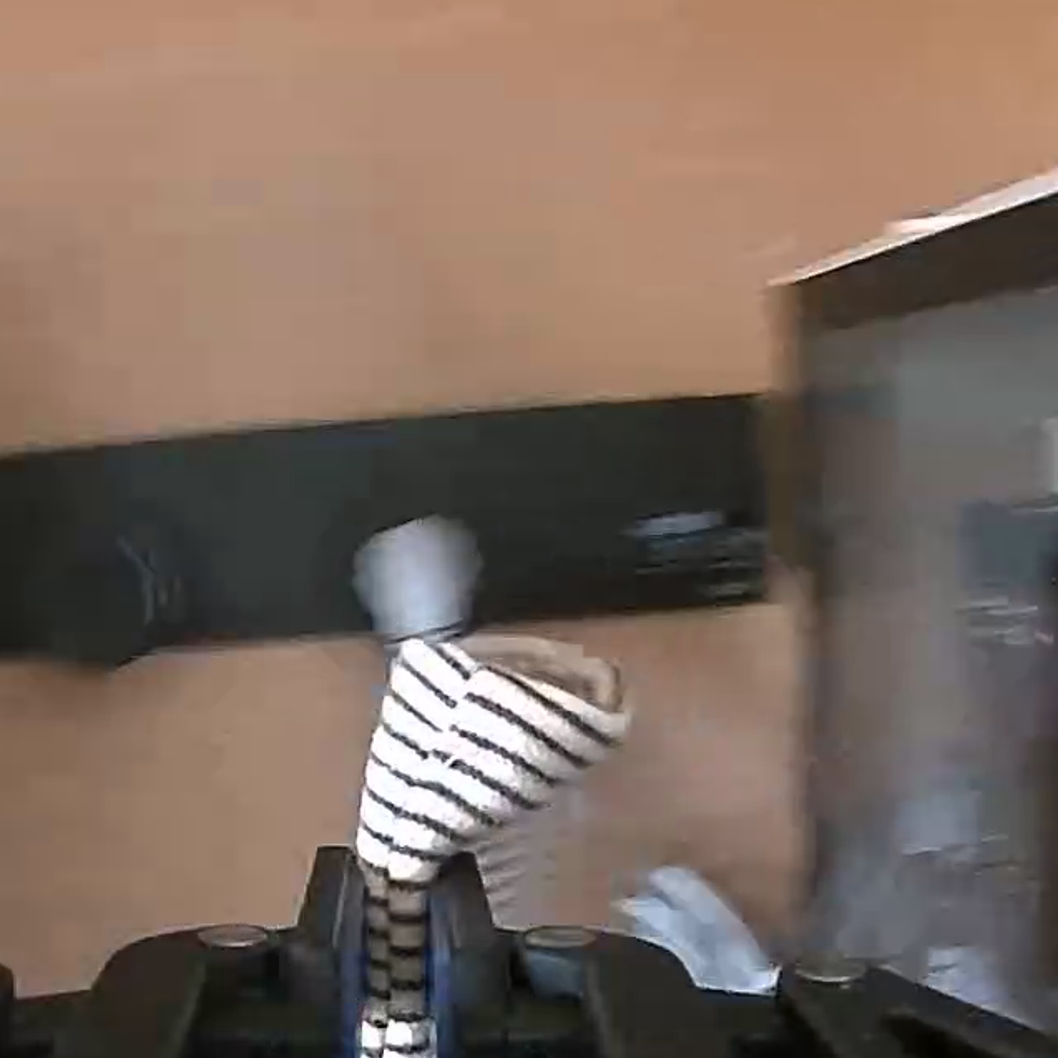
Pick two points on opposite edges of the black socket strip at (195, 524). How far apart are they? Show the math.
True size ~ 8.0 cm
Endpoints: (188, 437), (207, 648)
Apparent size = sqrt((207 - 188)**2 + (648 - 437)**2) = 212 px
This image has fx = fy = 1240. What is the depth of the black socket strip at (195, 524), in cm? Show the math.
Depth = focal length * true size / apparent size = 1240 * 8.0 / 212 = 46.8 cm
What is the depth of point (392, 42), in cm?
46.4
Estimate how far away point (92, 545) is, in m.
0.459
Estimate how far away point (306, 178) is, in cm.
46.5
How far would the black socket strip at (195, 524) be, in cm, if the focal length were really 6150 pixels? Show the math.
Depth = focal length * true size / apparent size = 6150 * 8.0 / 212 = 232.1 cm
